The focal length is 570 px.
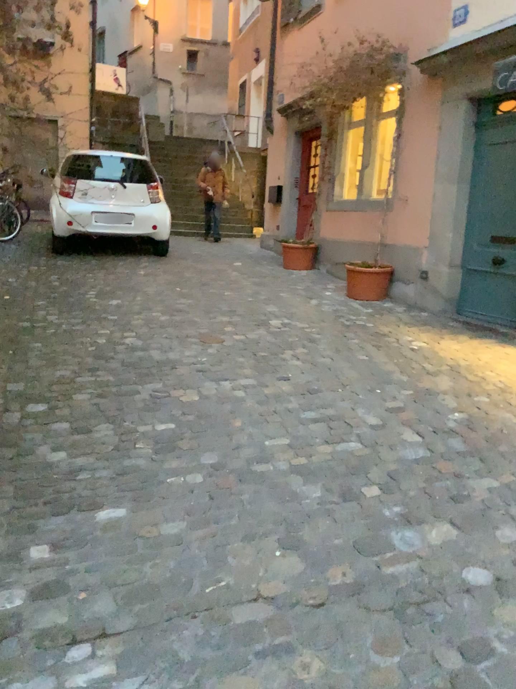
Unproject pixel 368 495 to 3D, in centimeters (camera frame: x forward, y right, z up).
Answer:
(235, 46, -66)

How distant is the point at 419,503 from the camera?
2.31 m

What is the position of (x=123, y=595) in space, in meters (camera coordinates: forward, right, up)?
(1.74, -0.41, -0.79)

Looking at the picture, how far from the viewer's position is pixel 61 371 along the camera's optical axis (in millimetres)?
3586

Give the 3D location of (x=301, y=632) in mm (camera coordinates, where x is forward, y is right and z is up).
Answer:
(1616, 125, -840)

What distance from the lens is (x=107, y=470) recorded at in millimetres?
2471

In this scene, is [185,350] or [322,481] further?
[185,350]

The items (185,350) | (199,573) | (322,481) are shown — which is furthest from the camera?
(185,350)

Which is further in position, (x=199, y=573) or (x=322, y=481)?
(x=322, y=481)

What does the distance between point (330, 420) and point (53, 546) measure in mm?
1591

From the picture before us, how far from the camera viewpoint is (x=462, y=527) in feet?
7.08

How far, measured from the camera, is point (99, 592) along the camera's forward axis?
5.73 ft

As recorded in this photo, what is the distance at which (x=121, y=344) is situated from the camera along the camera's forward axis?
4.16 metres

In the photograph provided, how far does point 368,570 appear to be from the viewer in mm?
1894

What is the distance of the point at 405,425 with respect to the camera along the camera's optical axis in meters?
3.04

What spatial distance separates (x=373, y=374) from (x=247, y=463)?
1.50 metres

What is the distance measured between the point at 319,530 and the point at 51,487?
1.11 m

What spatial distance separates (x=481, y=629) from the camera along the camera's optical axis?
5.44ft

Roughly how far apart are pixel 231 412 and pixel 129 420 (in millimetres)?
552

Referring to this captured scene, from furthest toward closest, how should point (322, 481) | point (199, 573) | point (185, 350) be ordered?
point (185, 350), point (322, 481), point (199, 573)

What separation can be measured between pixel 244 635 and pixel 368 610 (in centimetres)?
39

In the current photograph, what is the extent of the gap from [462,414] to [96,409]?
2.03m
